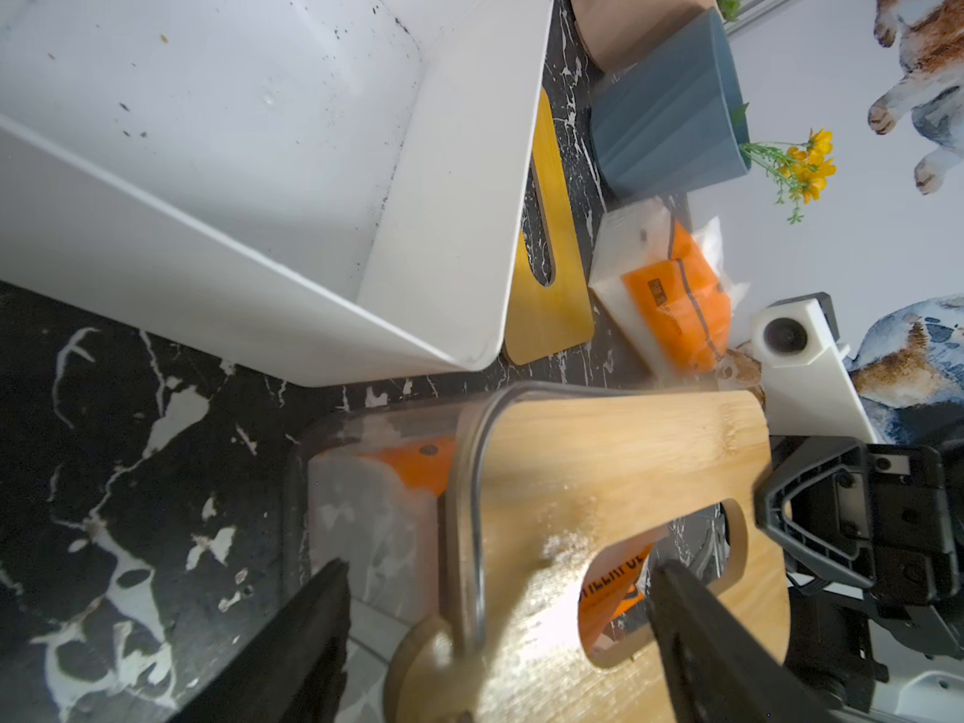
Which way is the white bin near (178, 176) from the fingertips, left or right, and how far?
11.3 cm to the left
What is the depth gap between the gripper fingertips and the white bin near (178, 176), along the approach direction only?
8.8 cm
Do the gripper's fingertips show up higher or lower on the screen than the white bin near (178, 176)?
lower
